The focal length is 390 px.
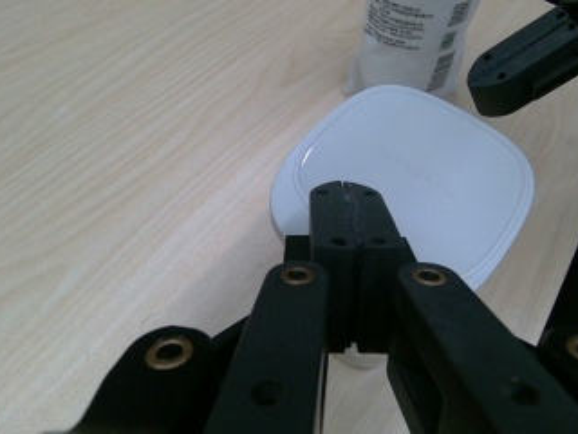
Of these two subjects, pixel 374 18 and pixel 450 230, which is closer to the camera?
pixel 450 230

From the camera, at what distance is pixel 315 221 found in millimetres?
93

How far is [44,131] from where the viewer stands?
0.935 feet

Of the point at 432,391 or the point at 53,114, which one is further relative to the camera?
the point at 53,114

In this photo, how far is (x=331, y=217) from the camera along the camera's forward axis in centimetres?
9.4

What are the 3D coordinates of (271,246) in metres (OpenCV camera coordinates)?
(-0.010, 0.018, 0.242)

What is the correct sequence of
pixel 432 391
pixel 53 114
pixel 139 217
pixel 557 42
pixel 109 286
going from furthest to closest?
pixel 53 114 > pixel 139 217 > pixel 109 286 > pixel 557 42 > pixel 432 391

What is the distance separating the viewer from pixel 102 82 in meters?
0.31

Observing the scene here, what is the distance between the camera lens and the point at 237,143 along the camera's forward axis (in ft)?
0.93

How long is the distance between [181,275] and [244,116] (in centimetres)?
13.1

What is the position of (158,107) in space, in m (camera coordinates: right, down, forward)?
(-0.097, -0.082, 0.300)

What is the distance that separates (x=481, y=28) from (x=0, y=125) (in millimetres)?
419

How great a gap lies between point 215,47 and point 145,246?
7.52 inches

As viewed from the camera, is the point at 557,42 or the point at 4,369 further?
the point at 4,369

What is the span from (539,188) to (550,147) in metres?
0.05

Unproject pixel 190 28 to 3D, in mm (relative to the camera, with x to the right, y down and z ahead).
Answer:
(-86, -167, 352)

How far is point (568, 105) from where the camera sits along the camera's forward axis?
320 mm

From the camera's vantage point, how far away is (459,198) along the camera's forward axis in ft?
0.36

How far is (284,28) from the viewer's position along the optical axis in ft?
1.17

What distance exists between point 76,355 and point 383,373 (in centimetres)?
15.9

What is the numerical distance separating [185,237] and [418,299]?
0.644ft

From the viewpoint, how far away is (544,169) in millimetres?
283

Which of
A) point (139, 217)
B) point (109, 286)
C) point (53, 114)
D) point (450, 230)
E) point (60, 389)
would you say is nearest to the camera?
point (450, 230)
